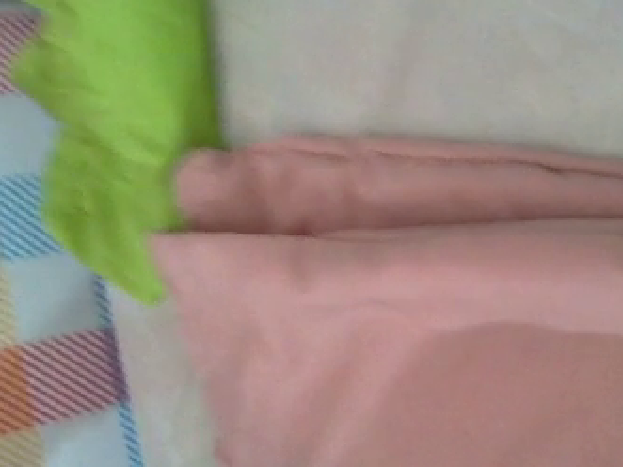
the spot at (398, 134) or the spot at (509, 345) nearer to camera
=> spot at (509, 345)
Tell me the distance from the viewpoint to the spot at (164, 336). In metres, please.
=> 0.624
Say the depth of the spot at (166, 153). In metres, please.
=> 0.480
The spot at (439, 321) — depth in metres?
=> 0.316
